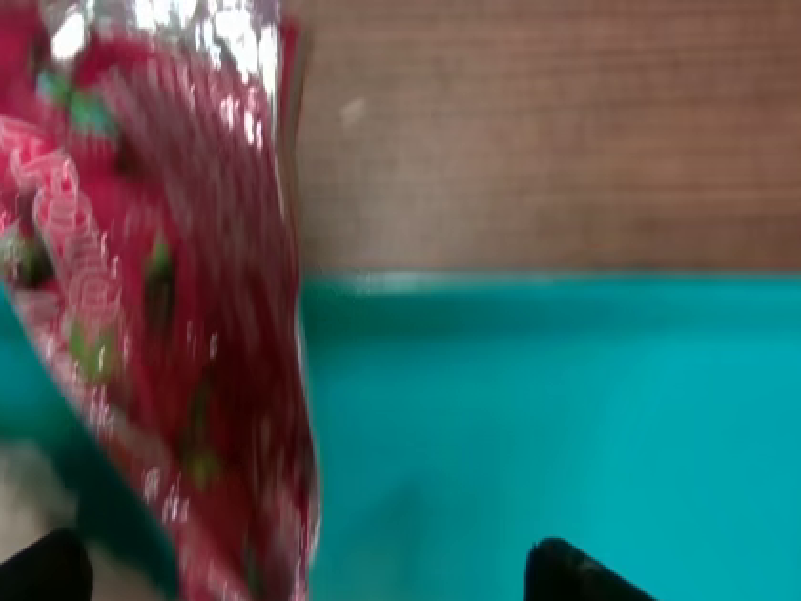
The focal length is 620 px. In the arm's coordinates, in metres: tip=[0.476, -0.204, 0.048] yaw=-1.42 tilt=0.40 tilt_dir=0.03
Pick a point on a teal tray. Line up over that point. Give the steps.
Teal tray: at (666, 420)
Spot straight below the gripper: (299, 512)
Error right in the image ≈ 0.088 m
Error up in the image ≈ 0.014 m
Image right, in the arm's axes = (cos(yaw), sin(yaw)) = (cos(-1.42), sin(-1.42)) = (0.150, -0.989)
Image up, in the arm's axes = (-sin(yaw), cos(yaw)) = (0.989, 0.150)
Move = error right × image right + error up × image up = 0.088 × (0.150, -0.989) + 0.014 × (0.989, 0.150) = (0.027, -0.085) m
Goal = tip + move = (0.476, -0.204) + (0.027, -0.085) = (0.503, -0.289) m
Length of the move = √(0.027² + (-0.085)²) = 0.089 m
Already lined up (within 0.02 m)? 0.089 ≥ 0.02, so no
